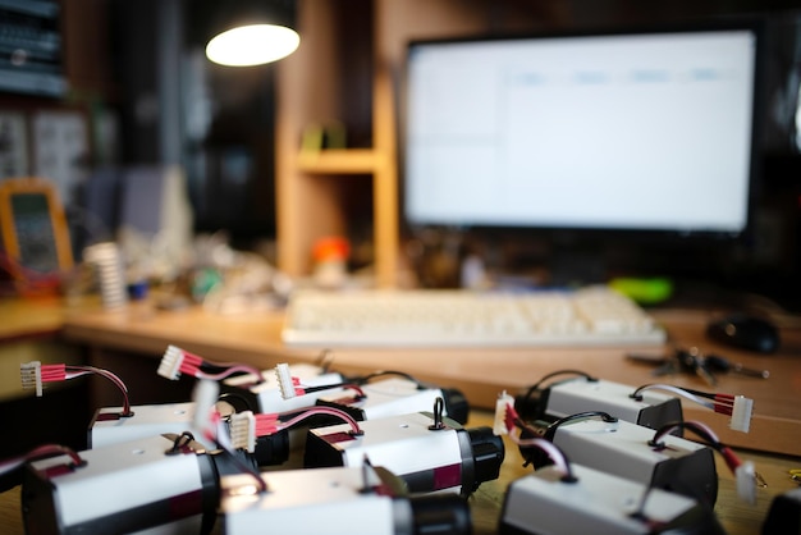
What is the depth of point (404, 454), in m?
0.544
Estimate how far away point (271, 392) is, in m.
0.665
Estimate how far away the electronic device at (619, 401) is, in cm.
64.7
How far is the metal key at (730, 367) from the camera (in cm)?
87.4
